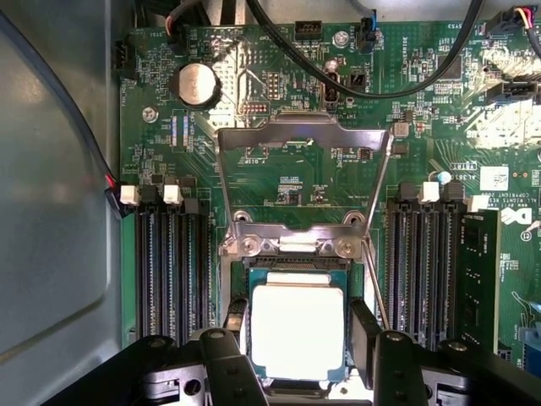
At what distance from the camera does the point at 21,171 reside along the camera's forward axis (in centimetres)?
11.0

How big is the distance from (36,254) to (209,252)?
72 millimetres

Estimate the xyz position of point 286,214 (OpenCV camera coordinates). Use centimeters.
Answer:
(0.8, 0.4, 16.5)

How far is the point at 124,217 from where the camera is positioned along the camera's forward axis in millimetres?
167

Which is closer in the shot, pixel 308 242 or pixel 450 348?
pixel 450 348

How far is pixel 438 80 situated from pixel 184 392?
0.167m

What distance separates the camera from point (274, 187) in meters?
0.165

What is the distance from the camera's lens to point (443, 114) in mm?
159

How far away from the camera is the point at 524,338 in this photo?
0.522 feet

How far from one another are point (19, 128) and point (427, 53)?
17.3 cm

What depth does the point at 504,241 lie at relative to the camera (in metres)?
0.159

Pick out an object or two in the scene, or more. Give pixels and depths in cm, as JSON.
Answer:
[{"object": "cpu", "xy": [297, 326], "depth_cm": 14.5}, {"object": "socket", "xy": [295, 263], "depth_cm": 16.0}, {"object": "metal load plate", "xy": [300, 134], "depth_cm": 11.1}]

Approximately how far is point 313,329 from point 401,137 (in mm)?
99

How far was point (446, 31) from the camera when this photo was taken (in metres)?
0.157

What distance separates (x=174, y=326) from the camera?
0.169m

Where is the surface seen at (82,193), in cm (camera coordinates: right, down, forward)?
(-8.1, -0.6, 14.3)

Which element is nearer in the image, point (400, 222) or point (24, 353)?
point (24, 353)

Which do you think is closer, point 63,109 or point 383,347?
point 383,347
